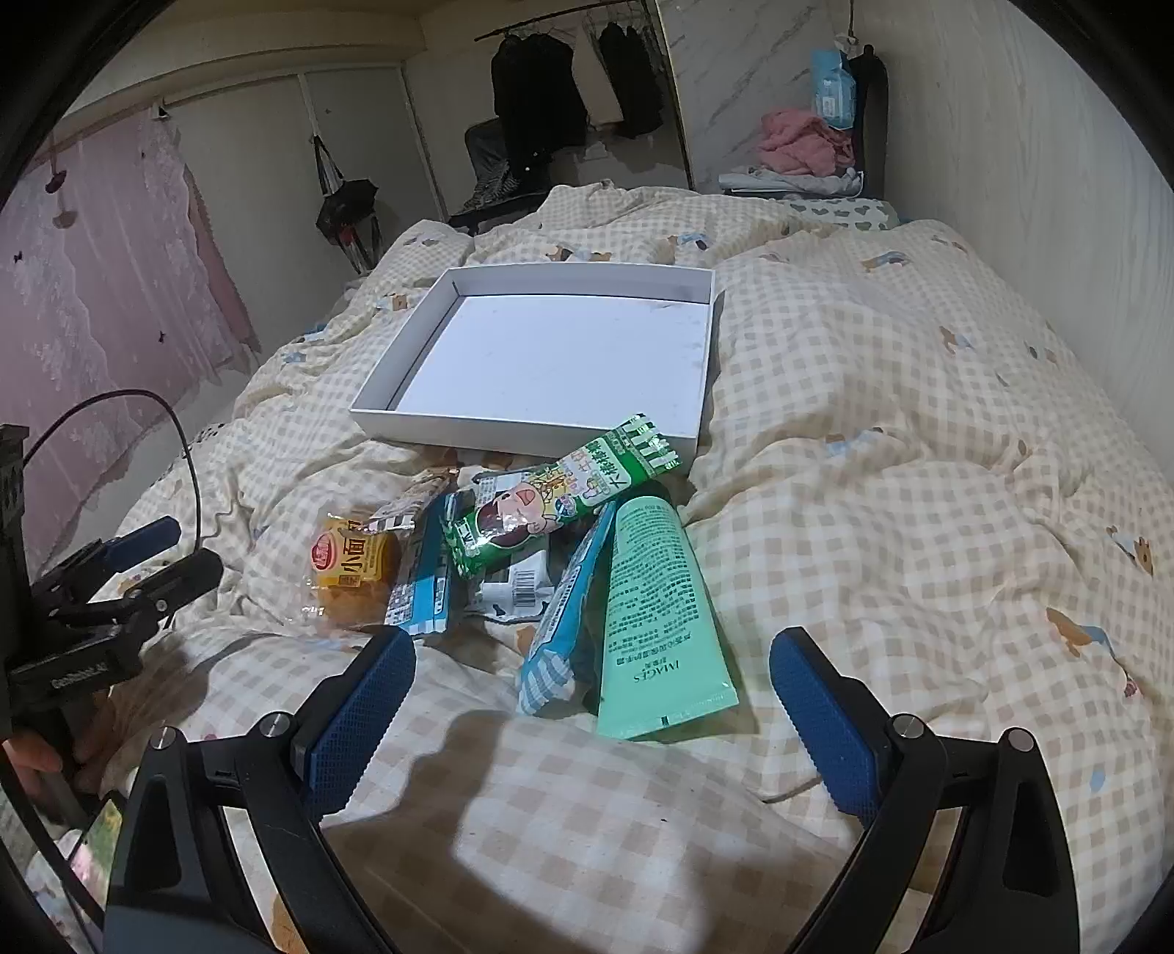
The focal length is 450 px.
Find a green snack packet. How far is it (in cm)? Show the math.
Location: (560, 492)
Endpoints: (451, 552), (662, 436)
Apparent span = sqrt((662 - 451)^2 + (552 - 436)^2) = 241 px
True span: about 13.2 cm
Depth = focal length * true span / apparent span = 450 * 13.2 / 241 = 24.6 cm
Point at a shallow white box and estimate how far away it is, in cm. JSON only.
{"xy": [536, 359], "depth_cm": 35.7}
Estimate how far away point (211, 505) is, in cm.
30.3
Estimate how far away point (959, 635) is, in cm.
14.0
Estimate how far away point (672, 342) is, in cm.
34.8
